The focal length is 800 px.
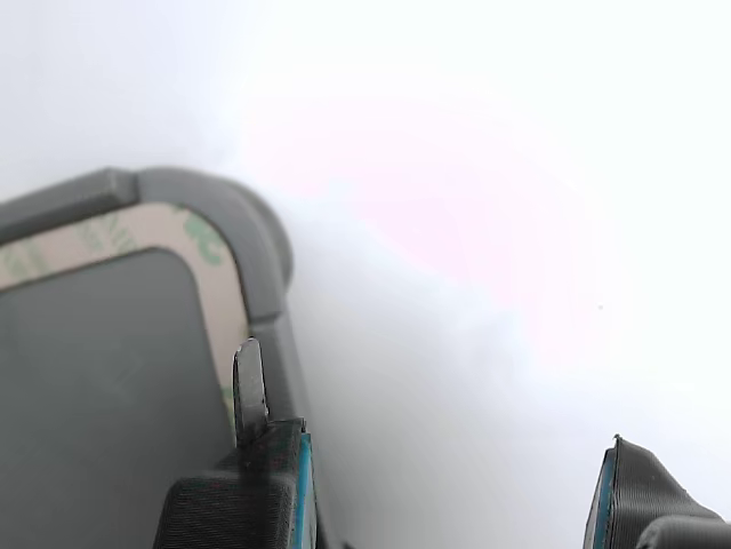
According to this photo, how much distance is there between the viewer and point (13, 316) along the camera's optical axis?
20.1 centimetres

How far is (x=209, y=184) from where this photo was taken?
0.199m

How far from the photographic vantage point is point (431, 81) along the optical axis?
0.820 feet

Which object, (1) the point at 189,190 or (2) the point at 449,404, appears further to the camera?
(2) the point at 449,404

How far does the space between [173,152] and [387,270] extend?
0.268 feet

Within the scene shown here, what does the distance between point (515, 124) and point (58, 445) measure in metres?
0.176

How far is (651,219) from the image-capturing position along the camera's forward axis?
0.257 m

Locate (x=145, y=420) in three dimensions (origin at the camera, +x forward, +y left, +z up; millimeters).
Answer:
(204, 64, -35)

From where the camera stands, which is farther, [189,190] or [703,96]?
[703,96]

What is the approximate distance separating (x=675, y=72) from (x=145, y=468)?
8.57 inches

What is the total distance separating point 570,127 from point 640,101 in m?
0.029

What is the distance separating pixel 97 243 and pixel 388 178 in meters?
0.099

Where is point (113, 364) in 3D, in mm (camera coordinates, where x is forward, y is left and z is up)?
(203, 72, -19)

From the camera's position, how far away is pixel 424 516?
26.7cm

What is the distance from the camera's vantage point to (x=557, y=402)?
0.264 m

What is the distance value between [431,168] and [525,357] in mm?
70

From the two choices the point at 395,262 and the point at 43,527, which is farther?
the point at 395,262

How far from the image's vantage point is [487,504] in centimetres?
26.7

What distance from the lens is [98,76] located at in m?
0.247

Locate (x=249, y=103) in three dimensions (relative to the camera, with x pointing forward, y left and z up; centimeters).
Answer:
(25.0, 4.2, 6.2)

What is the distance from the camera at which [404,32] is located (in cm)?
24.8
